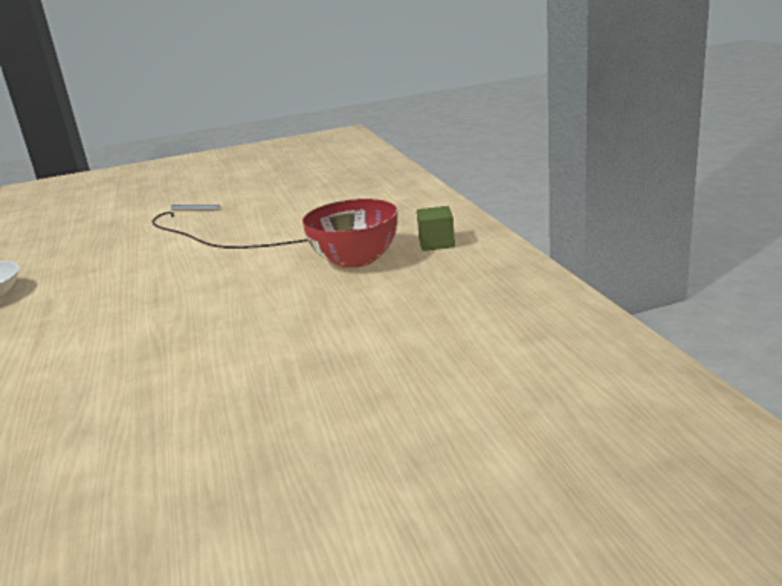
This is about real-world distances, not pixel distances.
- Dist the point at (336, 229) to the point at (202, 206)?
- 29 cm.
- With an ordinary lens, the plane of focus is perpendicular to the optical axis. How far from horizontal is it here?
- 65°.
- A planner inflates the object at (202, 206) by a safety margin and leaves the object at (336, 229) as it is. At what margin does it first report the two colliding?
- 26 cm.
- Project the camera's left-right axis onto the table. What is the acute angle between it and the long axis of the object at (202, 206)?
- 16°.
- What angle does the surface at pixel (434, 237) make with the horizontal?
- 90°.
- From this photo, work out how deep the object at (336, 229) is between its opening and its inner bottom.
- 5 cm.
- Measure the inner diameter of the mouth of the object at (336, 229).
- 11 cm.
